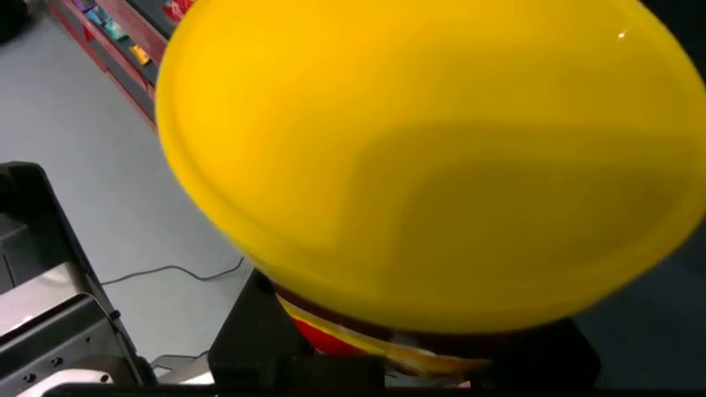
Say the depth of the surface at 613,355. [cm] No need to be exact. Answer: About 23 cm.
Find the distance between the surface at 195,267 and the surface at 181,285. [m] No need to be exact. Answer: About 0.07 m.
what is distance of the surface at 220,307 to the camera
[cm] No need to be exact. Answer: About 119 cm.
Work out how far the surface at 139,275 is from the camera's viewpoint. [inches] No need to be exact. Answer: About 50 in.
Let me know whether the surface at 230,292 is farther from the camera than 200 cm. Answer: No.
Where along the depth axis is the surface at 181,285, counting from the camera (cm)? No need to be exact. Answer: About 124 cm.
